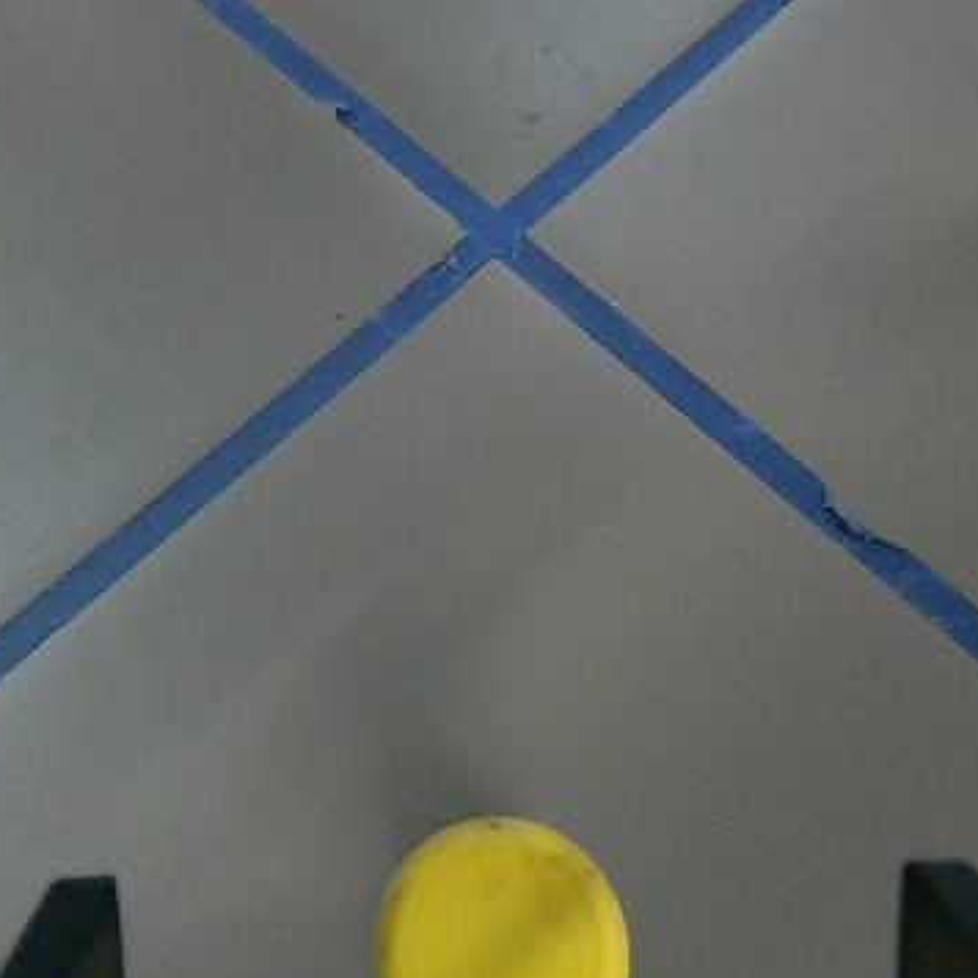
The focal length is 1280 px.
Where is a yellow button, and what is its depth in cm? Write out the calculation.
Pixel: (502, 935)
Edges: (378, 954), (626, 954)
Apparent size = 626 - 378 = 248 px
Actual size ≈ 3.8 cm
Distance = focal length * actual size / apparent size = 1280 * 3.8 / 248 = 19.6 cm
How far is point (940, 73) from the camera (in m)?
0.345
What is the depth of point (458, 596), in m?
0.294
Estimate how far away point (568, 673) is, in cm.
28.5
